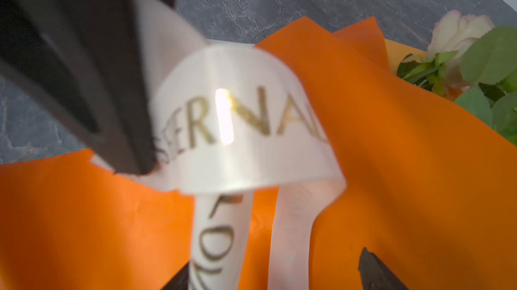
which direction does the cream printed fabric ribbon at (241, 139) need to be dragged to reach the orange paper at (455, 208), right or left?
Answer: right
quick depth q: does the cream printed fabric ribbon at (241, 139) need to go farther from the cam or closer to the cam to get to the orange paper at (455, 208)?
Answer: farther
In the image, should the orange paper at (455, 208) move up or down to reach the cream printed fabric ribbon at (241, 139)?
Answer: up
